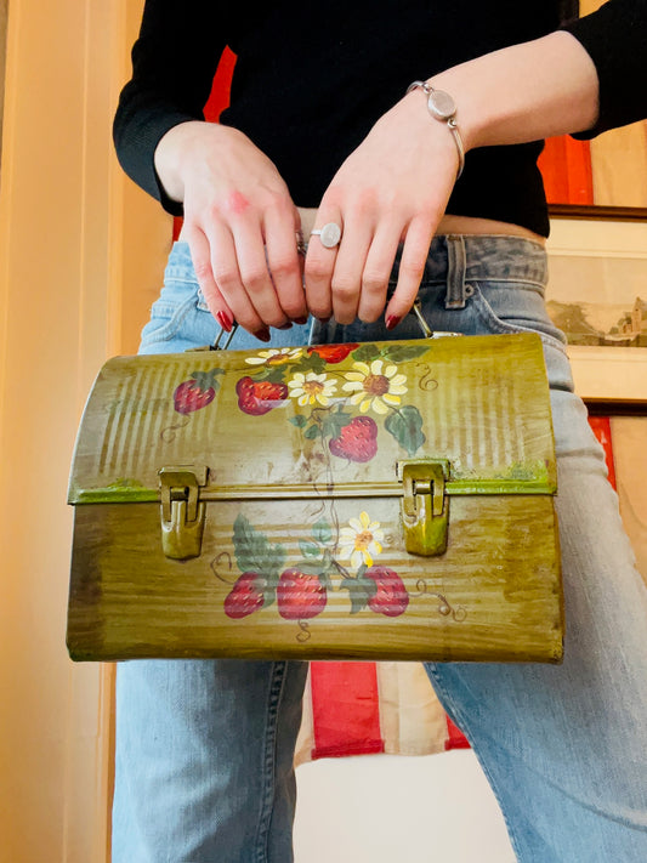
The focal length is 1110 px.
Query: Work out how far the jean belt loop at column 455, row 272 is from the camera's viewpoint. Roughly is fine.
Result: It's about 674 millimetres away.
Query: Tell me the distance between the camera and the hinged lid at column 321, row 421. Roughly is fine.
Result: 616 millimetres or so.
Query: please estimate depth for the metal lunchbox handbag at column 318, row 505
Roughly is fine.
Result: It's roughly 601 millimetres from the lens.
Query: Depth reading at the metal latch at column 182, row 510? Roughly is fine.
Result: About 606 millimetres from the camera.
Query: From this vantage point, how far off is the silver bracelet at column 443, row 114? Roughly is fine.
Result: About 629 millimetres from the camera.
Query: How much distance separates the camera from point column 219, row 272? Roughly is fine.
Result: About 656 millimetres.
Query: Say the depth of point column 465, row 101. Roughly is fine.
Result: The camera is 633 millimetres from point column 465, row 101.
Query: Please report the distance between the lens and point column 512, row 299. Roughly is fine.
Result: Looks like 684 millimetres.
